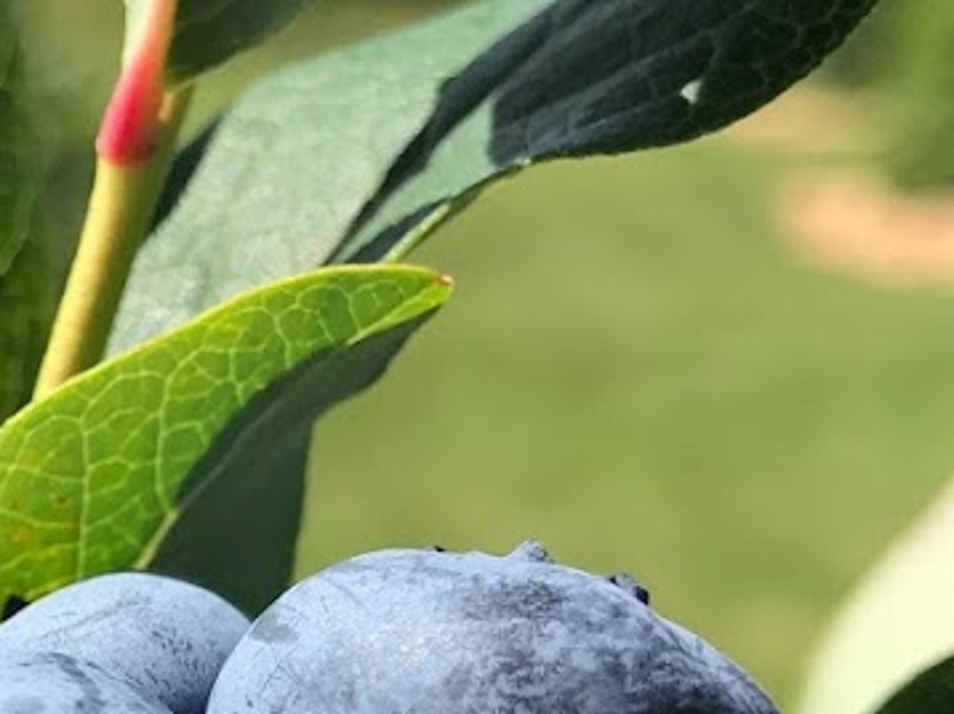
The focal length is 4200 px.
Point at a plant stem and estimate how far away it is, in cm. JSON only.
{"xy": [110, 230], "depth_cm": 14.2}
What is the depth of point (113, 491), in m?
0.12
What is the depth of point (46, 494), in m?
0.12
